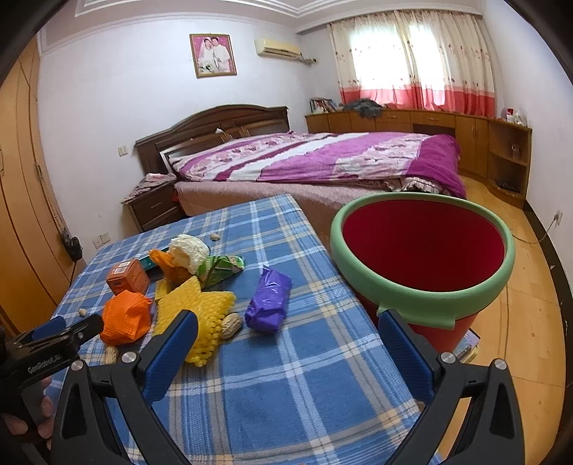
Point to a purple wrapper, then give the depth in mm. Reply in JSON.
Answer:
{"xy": [269, 300], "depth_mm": 191}

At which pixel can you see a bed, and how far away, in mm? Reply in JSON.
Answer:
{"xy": [322, 161], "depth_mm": 853}

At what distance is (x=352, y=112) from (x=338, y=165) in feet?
8.420

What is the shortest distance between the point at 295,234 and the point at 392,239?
0.174 metres

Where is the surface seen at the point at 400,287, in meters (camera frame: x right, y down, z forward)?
(0.099, 0.034, 0.172)

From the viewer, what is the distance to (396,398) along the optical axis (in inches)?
4.47

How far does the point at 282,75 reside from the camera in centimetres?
253.7

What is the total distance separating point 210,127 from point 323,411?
2514 millimetres

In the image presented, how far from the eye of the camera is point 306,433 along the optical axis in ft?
0.351

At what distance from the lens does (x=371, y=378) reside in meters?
0.133

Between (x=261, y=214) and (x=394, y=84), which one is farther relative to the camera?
(x=394, y=84)

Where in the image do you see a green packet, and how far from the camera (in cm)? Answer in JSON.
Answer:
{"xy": [224, 267], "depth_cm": 25.2}

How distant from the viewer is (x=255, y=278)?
262 millimetres

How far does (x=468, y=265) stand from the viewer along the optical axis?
266 millimetres

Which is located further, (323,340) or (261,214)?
(261,214)

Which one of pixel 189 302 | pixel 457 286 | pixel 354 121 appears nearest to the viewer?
pixel 189 302

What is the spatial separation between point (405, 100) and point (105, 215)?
386.4 centimetres

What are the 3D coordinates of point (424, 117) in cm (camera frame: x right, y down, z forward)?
(173.8, -166.2, 200.6)

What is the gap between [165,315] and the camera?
0.181 meters

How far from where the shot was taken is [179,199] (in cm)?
166.1
